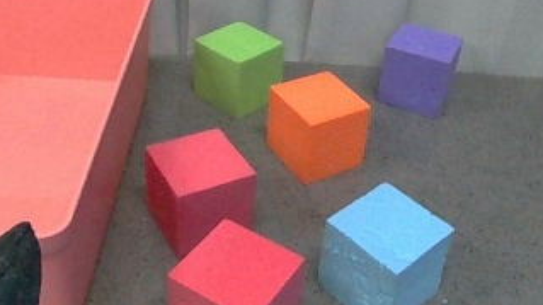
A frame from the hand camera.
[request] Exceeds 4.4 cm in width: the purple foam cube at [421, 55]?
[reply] yes
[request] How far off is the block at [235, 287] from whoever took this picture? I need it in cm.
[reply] around 38.5 cm
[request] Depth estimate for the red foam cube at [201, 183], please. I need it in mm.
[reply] around 456 mm
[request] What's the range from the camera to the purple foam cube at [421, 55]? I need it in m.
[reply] around 0.631 m
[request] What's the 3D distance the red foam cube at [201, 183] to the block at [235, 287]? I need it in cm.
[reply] around 9.2 cm
